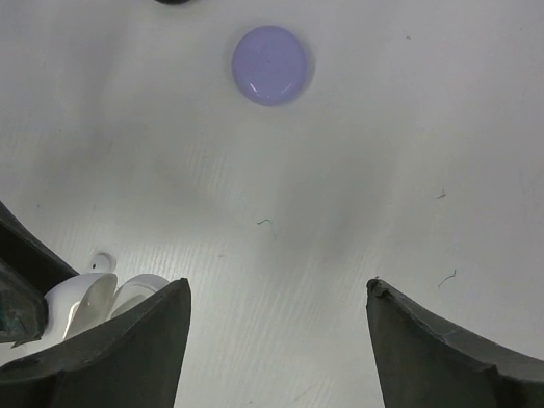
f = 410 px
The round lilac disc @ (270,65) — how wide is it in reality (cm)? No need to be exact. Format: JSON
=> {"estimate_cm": 5}
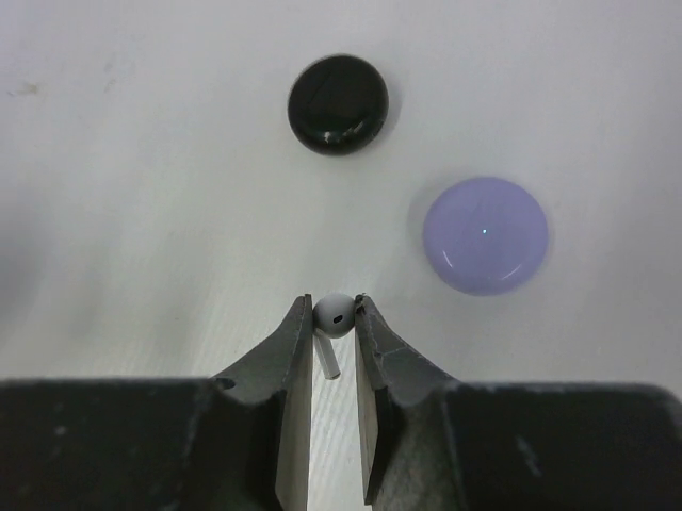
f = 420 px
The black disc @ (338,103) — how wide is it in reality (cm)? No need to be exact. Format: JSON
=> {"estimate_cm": 5}
